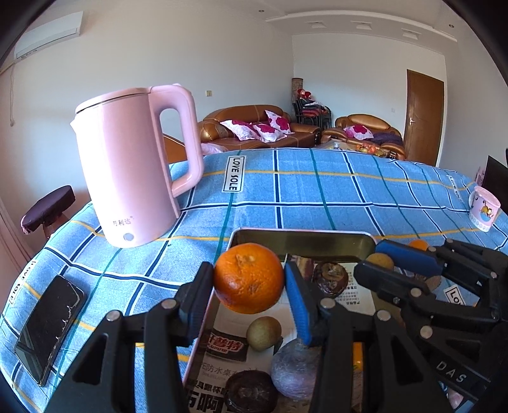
[request] Quick one: depth of the big orange located at <247, 274>? Tell me briefly.
[reply] Approximately 0.105 m.
[request] Quick one: depth of the pink kettle located at <133, 191>? Tell me briefly.
[reply] Approximately 0.222 m.
[request] Quick one: depth of the blue cloth located at <399, 201>? Tell me briefly.
[reply] Approximately 0.294 m.
